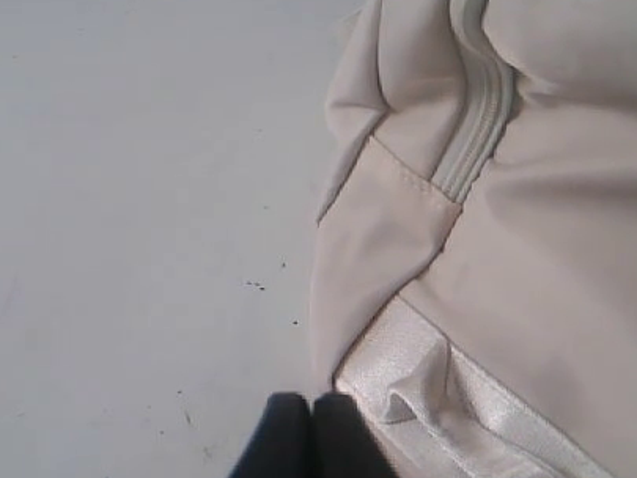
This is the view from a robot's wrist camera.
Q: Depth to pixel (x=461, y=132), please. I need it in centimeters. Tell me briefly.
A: Close to 26.7 centimeters.
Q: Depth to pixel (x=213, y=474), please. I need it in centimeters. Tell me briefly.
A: Close to 26.8 centimeters.
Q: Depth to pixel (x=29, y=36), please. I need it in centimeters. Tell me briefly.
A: Close to 51.5 centimeters.
